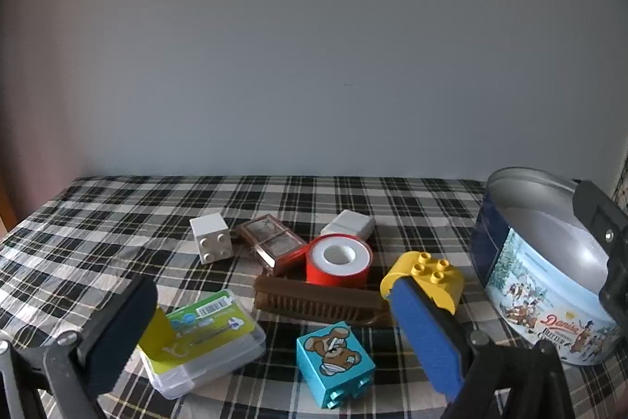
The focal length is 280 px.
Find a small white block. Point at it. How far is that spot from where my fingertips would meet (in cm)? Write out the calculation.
Where the fingertips would meet: at (273, 272), depth ≈ 13.1 cm
Small white block: at (349, 223), depth ≈ 26.5 cm
Ahead = object depth - fingertip depth = 26.5 - 13.1 = 13.4 cm
Right of the fingertips ≈ 7.2 cm
Down from the fingertips ≈ -1.1 cm
Total distance = √(ahead² + right² + down²) = √(13.4² + 7.2² + (-1.1)²) = 15.3 cm
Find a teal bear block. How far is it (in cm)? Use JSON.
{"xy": [336, 368], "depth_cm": 12.4}
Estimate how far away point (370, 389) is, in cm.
13.5
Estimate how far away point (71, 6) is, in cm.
32.1
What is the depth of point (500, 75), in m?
0.295
